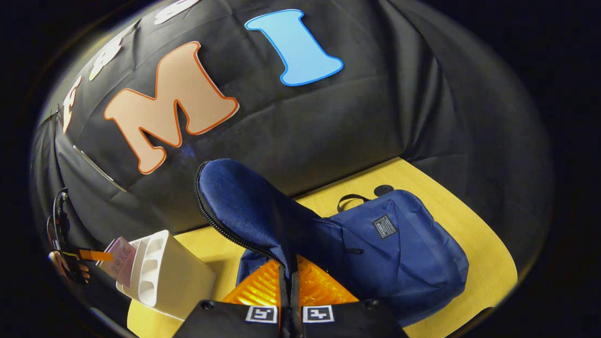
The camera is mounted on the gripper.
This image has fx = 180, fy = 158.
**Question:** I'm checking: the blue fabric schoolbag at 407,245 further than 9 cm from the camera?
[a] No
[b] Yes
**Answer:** b

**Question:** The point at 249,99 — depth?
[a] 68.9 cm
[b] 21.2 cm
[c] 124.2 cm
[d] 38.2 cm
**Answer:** d

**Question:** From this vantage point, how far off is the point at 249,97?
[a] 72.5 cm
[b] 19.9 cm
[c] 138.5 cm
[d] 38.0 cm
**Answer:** d

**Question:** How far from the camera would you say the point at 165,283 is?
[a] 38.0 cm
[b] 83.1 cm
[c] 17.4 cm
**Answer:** c

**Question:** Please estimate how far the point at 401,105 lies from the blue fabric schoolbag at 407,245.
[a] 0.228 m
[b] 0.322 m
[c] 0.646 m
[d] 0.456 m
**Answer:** d

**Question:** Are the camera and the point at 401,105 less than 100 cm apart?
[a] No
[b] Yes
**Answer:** b

